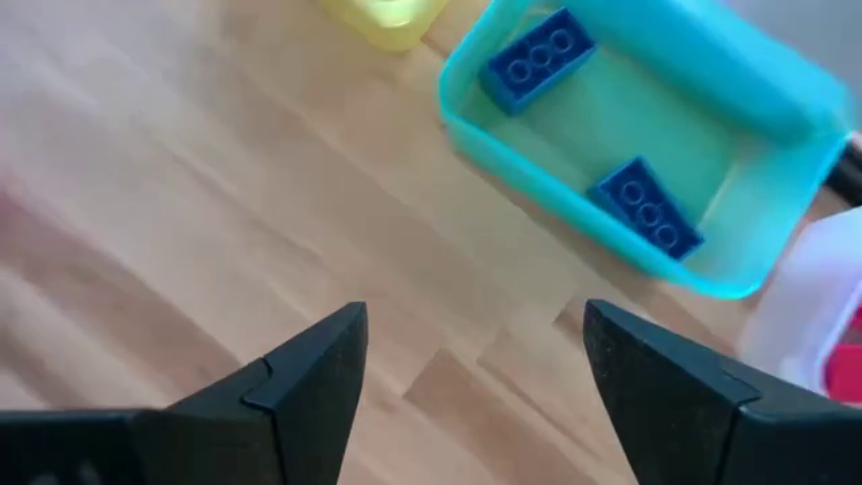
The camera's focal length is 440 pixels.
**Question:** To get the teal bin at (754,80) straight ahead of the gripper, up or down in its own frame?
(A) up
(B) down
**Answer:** A

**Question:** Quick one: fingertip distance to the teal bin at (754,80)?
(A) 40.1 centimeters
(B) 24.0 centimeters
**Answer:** B

